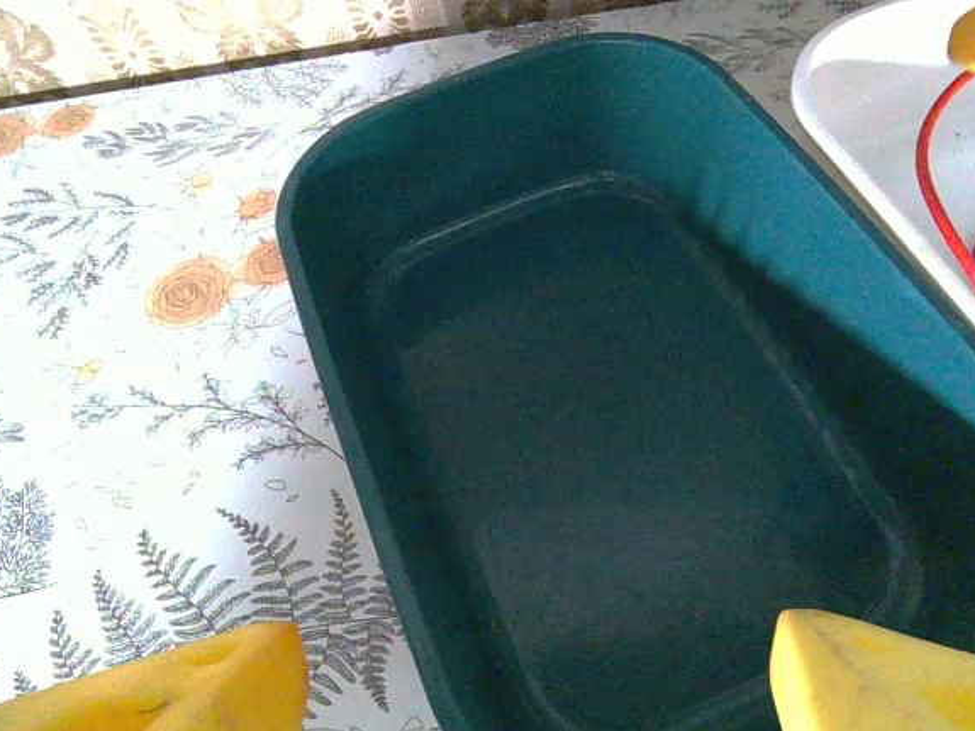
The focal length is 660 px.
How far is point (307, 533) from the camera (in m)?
0.23
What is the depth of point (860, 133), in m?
0.29
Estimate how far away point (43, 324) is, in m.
0.29
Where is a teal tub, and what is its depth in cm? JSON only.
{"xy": [621, 424], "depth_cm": 23.9}
